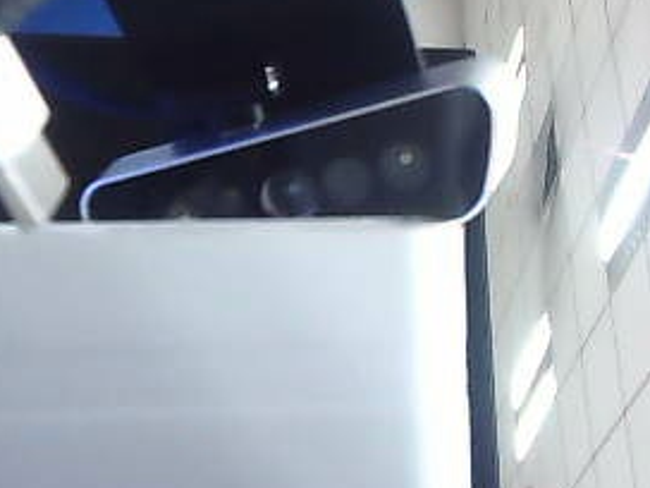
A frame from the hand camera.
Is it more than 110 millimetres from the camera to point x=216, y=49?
yep

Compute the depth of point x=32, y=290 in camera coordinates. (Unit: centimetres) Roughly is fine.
8

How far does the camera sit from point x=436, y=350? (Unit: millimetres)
79

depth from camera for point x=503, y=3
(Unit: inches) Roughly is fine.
247

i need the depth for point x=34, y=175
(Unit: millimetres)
89

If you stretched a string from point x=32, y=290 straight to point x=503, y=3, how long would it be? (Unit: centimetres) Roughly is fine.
644

